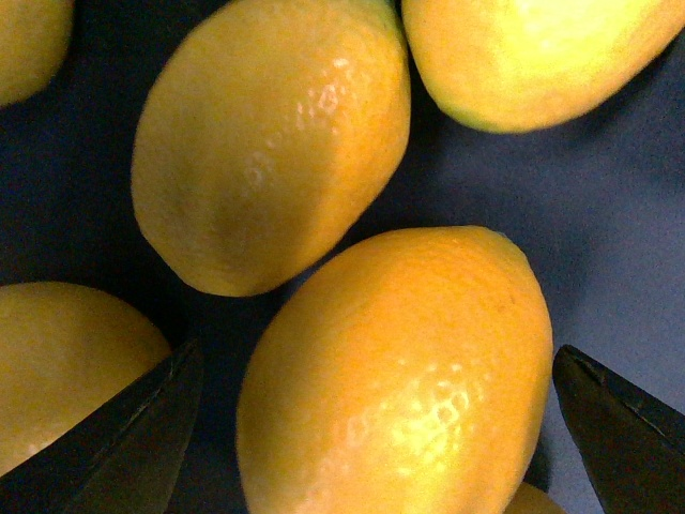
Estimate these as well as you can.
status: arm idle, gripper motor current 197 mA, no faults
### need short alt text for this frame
Yellow-orange fruit-like objects between dark gripper fingers

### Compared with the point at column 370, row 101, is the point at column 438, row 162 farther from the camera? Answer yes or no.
yes

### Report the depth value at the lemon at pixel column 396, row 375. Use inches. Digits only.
3

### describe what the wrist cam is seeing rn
Several rounded, glossy yellow-orange objects that look like fruit are lying on a dark bluish surface. Some are cut off by the frame edges. Dark gripper fingers show at the lower left and lower right, on either side of one of them.

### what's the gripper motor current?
The gripper motor current is 197 mA.

